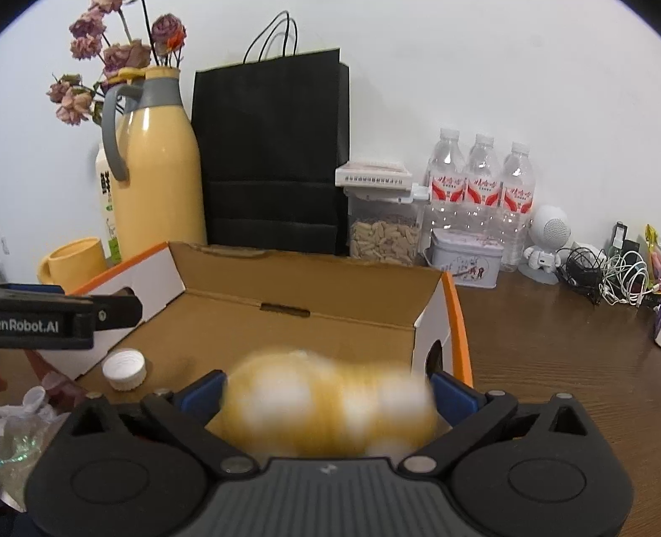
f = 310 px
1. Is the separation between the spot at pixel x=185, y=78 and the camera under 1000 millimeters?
yes
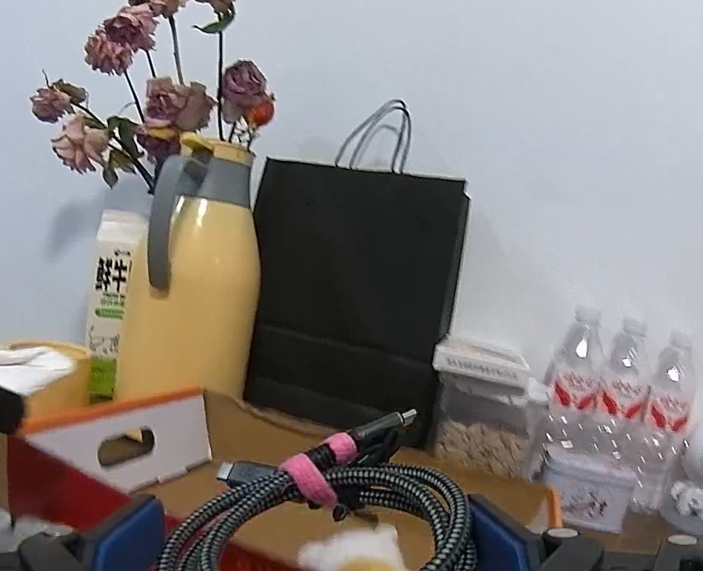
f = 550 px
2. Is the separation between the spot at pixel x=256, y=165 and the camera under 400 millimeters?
no
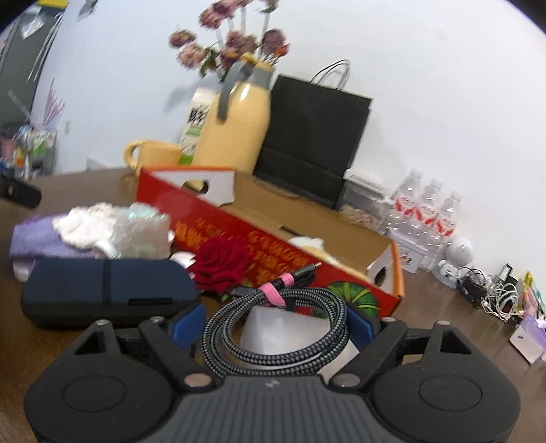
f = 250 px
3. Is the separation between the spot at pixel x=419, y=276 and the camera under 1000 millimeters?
yes
